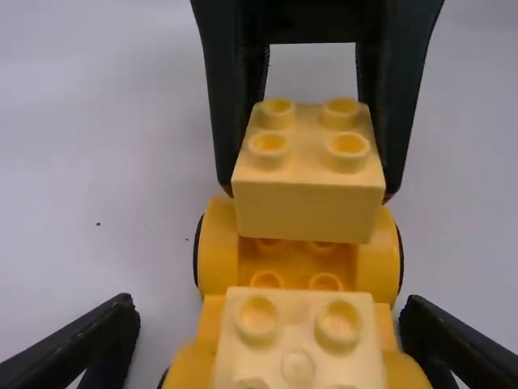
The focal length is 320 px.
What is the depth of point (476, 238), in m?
0.12
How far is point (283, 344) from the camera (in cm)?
6.2
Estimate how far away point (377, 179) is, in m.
0.07
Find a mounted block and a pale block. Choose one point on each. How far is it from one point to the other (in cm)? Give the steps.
Mounted block: pixel (295, 324), depth ≈ 6.5 cm
Pale block: pixel (308, 215), depth ≈ 7.4 cm
Offset across the image ≈ 2.2 cm
Depth offset = 7.4 − 6.5 = 0.9 cm
Total distance = √(offset across the image² + depth offset²) = √(2.2² + 0.9²) = 2.4 cm
